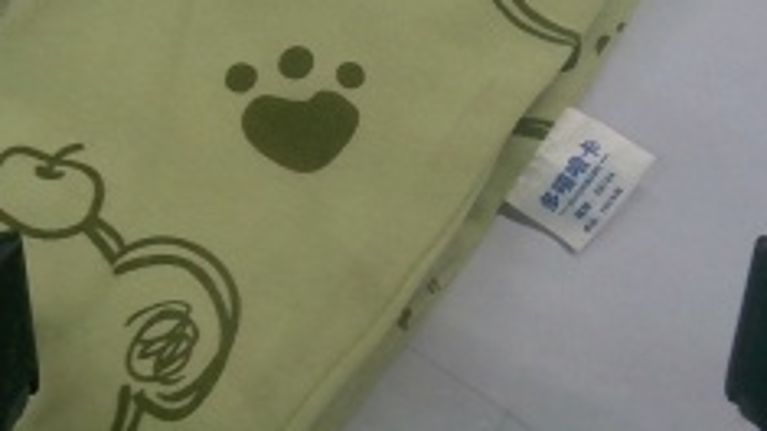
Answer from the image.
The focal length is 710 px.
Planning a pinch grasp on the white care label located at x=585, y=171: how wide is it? 2.0 cm
